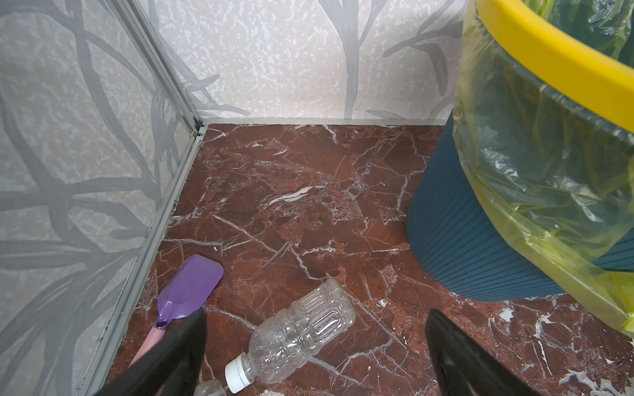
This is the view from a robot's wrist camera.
Lining up the fingers on the bottle at (291,336) means moving them 28 millimeters left and 161 millimeters down.
The TCP must translate sideways to align with the purple scoop at (183,296), by 187 millimeters left.
Moving straight along its axis, the tool tip reaches the level of the purple scoop at (183,296) after 158 millimeters.
Only counting the approach direction, the bottle at (291,336) is forward of the fingertip plane by 97 millimeters.
